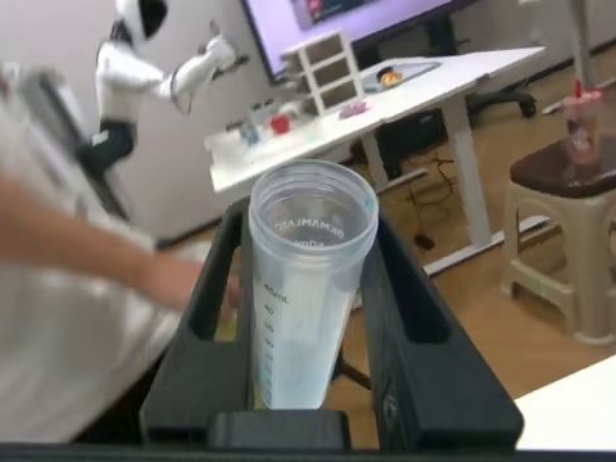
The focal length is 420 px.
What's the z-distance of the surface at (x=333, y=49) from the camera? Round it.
Somewhere near 1.7 meters.
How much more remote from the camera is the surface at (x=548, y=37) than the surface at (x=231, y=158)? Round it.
About 1.7 meters further away.
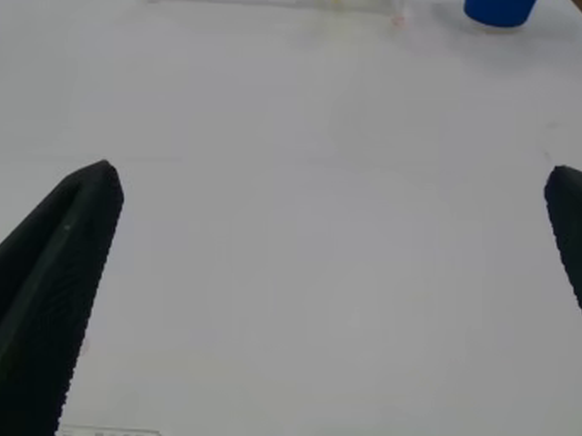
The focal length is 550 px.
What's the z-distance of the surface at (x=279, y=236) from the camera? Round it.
Somewhere near 0.3 meters.
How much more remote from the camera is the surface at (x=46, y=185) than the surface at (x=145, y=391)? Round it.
About 0.1 meters further away.
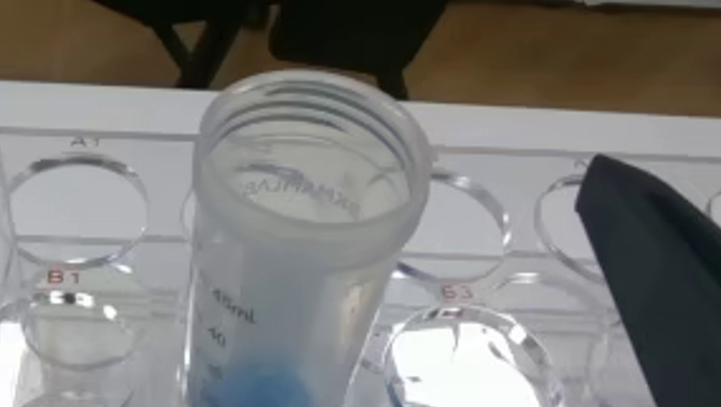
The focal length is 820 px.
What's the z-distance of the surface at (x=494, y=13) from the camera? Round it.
Somewhere near 1.6 meters.
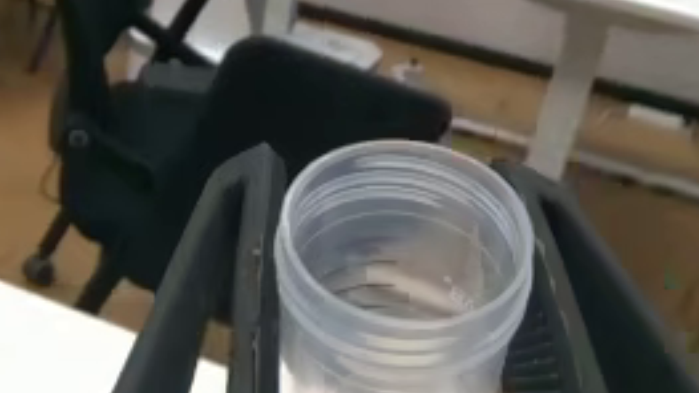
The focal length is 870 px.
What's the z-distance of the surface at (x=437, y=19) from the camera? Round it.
Somewhere near 3.2 meters.
